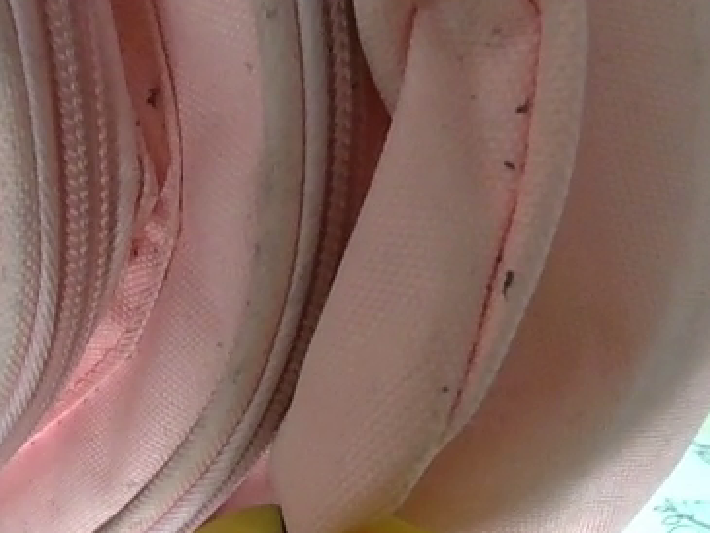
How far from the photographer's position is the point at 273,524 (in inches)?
3.34

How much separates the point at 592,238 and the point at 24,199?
2.89 inches

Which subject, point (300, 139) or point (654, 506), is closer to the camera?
point (300, 139)

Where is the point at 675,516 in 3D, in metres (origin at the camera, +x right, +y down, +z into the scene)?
(0.061, 0.048, 0.152)

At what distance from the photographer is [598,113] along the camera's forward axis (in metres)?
0.091

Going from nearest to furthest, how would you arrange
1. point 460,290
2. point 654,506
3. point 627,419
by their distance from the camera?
point 460,290 < point 627,419 < point 654,506

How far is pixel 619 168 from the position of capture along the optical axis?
9.4 centimetres

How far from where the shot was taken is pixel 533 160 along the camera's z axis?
0.265ft

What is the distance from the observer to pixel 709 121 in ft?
0.313

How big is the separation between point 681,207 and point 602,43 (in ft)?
0.074

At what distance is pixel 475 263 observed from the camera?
8.1 centimetres

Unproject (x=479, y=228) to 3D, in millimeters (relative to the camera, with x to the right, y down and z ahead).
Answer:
(13, -4, 81)

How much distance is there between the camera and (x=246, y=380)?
0.108 metres

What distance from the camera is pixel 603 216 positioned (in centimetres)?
9.5

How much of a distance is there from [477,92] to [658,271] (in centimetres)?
3.5

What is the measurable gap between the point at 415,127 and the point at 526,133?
0.011 m

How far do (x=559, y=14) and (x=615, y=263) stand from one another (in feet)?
0.109

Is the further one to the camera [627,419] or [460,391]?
[627,419]

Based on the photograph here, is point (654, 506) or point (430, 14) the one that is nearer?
point (430, 14)

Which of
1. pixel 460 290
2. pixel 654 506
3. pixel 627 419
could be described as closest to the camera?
pixel 460 290

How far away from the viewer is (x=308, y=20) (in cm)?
9.2

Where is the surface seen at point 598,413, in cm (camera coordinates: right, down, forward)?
(3.1, 1.9, 10.1)

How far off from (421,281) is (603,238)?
0.094 ft
